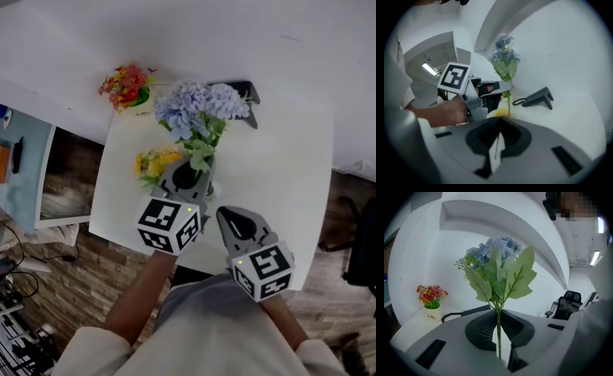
Looking through the camera, pixel (501, 297) is about ten centimetres away.
The distance from the camera to pixel (452, 277) is twenty-seven centimetres.
Pixel (538, 251) lies at roughly fifty centimetres from the camera.
Relative to the camera, pixel (487, 288) sits at a depth of ten centimetres.
